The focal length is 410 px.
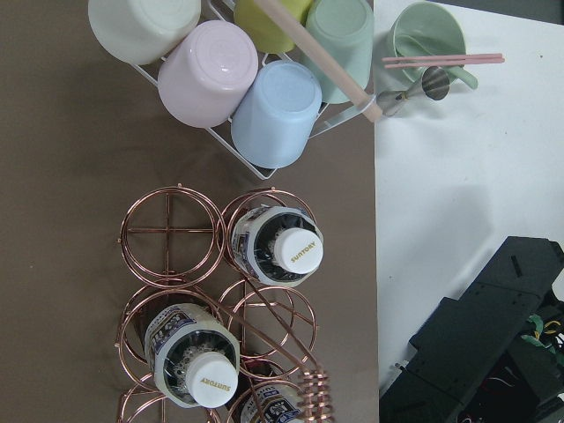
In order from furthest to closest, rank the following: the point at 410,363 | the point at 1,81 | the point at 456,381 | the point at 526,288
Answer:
the point at 410,363, the point at 526,288, the point at 456,381, the point at 1,81

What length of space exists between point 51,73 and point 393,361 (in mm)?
614

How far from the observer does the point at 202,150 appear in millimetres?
467

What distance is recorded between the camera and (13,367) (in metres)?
0.406

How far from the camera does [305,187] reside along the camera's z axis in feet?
1.662

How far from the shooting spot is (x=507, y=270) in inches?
25.62

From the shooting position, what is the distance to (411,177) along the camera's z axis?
67.7 cm

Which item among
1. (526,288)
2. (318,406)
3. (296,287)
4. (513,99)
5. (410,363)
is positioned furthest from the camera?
(513,99)

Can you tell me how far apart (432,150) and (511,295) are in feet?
0.848

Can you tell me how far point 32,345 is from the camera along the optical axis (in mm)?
411

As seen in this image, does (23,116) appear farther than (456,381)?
No

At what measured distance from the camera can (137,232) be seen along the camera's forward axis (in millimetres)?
444

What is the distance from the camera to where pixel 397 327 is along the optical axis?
2.178 feet

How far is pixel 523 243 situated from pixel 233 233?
0.532 meters

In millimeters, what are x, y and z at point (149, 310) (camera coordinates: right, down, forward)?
(-143, 104, 441)

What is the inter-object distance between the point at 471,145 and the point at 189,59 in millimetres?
574

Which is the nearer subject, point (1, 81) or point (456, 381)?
point (1, 81)

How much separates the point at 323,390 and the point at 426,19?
60.4 cm

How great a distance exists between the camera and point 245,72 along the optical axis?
318 millimetres

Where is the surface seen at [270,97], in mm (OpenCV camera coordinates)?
(-9, -93, 326)

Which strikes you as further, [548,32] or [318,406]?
[548,32]

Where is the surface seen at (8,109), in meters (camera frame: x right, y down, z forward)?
(-0.272, -0.103, 0.405)

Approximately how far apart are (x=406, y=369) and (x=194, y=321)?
0.452 metres
